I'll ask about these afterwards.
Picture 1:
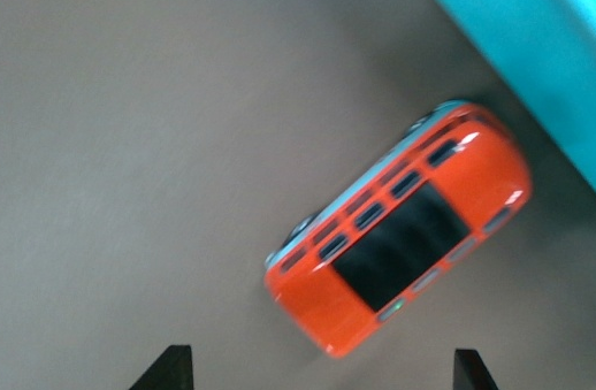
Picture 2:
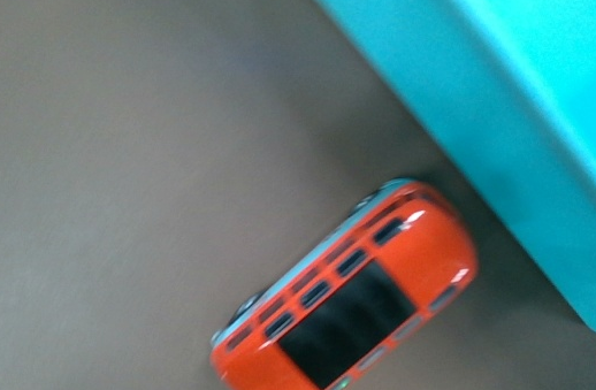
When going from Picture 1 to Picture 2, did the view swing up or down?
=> up
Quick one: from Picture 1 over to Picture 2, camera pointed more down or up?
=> up
